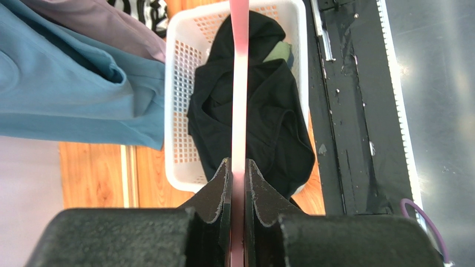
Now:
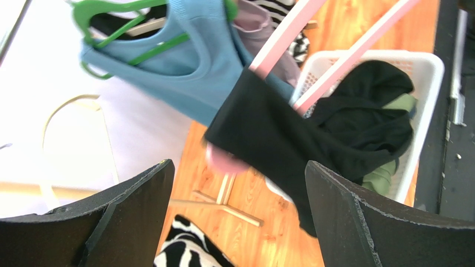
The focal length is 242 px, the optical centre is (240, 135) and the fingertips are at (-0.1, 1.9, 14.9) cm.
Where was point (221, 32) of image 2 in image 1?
out of view
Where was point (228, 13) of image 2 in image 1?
out of view
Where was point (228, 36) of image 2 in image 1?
[11, 15]
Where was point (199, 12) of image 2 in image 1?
out of view
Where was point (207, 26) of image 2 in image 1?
out of view
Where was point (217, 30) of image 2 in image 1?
out of view
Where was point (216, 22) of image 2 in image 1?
out of view
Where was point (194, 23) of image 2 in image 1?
out of view
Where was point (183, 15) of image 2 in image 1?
out of view
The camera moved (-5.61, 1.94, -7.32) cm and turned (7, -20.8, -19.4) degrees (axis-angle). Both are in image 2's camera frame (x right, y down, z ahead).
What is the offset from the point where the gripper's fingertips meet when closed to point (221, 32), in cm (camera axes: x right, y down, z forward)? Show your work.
Match in image 1: out of view, so can't triangulate
Estimated depth ≈ 34.8 cm
Right of the camera ≈ -2.8 cm
Down from the camera ≈ -15.0 cm
From the fingertips = (right, down, depth) - fingertips = (-2.8, -15.0, 34.8) - (-0.1, 1.9, 14.9) = (-2.7, -16.9, 19.9) cm
Between the fingers? no
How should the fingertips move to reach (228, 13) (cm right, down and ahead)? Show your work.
Match in image 1: out of view, so can't triangulate
Estimated depth ≈ 31.9 cm
Right of the camera ≈ -1.6 cm
Down from the camera ≈ -16.3 cm
From the fingertips = (right, down, depth) - fingertips = (-1.6, -16.3, 31.9) - (-0.1, 1.9, 14.9) = (-1.5, -18.2, 17.0) cm
Between the fingers? no
